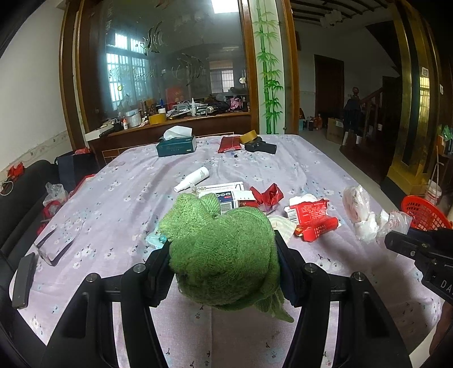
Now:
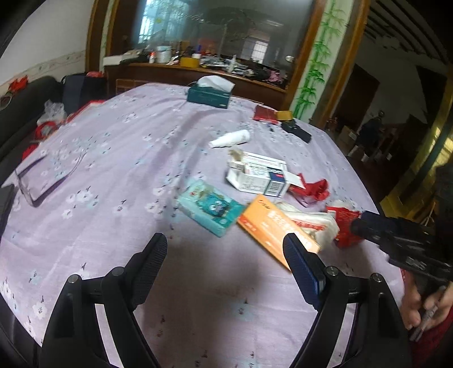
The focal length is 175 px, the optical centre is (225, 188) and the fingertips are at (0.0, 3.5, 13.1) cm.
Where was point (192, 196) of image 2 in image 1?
[156, 235]
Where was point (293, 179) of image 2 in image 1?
[243, 195]
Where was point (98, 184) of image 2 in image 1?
[95, 242]
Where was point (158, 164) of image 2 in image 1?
[134, 218]
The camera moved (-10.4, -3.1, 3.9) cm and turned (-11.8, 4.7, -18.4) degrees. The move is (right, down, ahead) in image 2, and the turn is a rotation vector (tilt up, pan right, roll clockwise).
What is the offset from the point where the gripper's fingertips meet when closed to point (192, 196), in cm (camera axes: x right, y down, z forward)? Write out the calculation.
Same point in image 1: (156, 235)
Lens distortion: too large to triangulate
Depth ≈ 22.5 cm
Right of the camera = (x − centre x) × depth ÷ focal length = (192 − 225) × 22.5 ÷ 175 = -4.2 cm
Down from the camera = (y − centre y) × depth ÷ focal length = (196 − 188) × 22.5 ÷ 175 = 1.0 cm
From the fingertips = (right, down, depth) − fingertips = (-4.2, 1.0, 22.5) − (0.0, 3.5, 13.1) = (-4.2, -2.5, 9.4) cm
Between the fingers? no
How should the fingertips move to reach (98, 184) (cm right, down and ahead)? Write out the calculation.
Same point in image 1: (95, 242)
Lens distortion: too large to triangulate
Depth ≈ 21.5 cm
Right of the camera ≈ -19.3 cm
Down from the camera ≈ -0.6 cm
From the fingertips = (right, down, depth) − fingertips = (-19.3, -0.6, 21.5) − (0.0, 3.5, 13.1) = (-19.3, -4.1, 8.4) cm
Between the fingers? no
